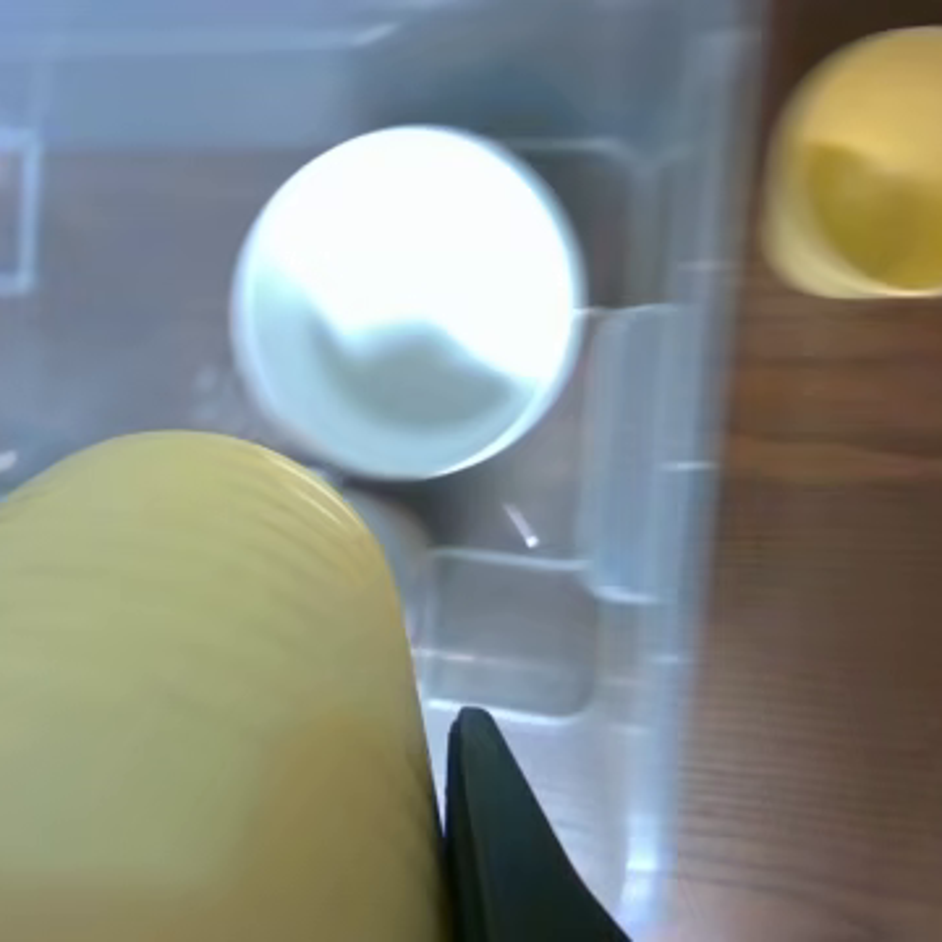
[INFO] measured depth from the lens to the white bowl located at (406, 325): 0.34 m
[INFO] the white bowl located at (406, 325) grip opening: 0.12 m
